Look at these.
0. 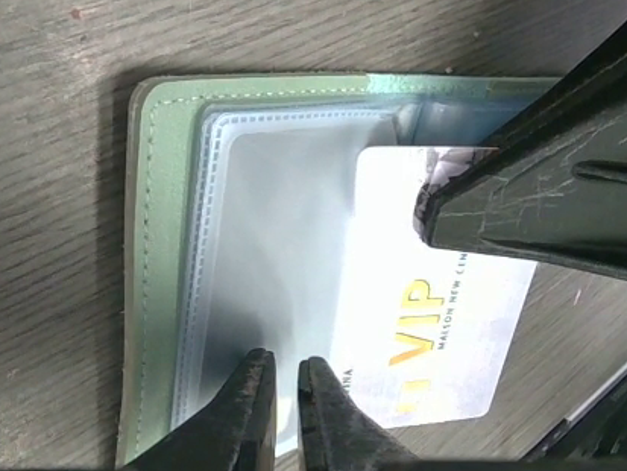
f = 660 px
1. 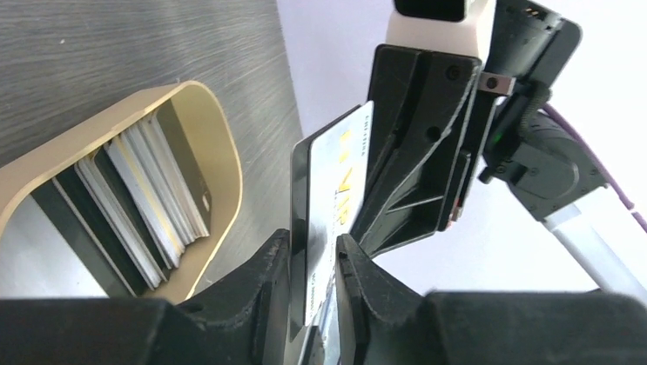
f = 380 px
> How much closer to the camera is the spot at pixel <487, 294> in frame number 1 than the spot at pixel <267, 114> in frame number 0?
3.7 inches
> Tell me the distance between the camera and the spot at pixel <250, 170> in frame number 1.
approx. 16.3 inches
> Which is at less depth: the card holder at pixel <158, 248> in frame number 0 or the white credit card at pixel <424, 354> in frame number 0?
the card holder
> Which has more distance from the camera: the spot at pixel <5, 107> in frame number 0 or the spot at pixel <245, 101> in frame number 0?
the spot at pixel <245, 101> in frame number 0
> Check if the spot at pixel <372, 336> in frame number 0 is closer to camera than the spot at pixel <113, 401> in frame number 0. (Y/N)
N
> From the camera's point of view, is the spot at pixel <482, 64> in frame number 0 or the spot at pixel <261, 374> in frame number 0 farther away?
the spot at pixel <482, 64> in frame number 0
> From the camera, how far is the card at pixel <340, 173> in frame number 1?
approx. 5.8 inches
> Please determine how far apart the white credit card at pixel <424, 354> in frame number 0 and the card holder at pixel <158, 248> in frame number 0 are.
approx. 3.8 inches
